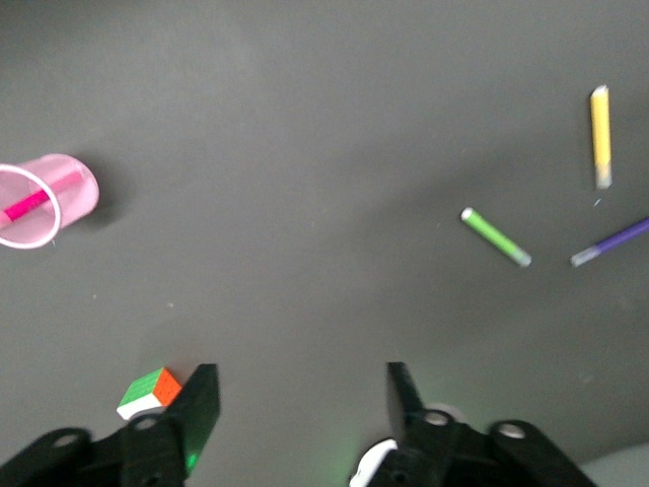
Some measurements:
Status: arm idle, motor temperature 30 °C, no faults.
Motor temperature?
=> 30 °C
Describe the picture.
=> A black gripper is over a grey surface with a tipped pink cup holding a pink stick, a multicoloured cube, a white object, and yellow, green and purple sticks with pale ends.
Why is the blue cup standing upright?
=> The cup is actually pink, and it's lying on its side.
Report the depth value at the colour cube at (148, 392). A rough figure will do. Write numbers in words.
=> fifty-six centimetres
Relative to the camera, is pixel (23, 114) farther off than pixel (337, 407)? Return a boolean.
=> false
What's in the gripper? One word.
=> Nothing
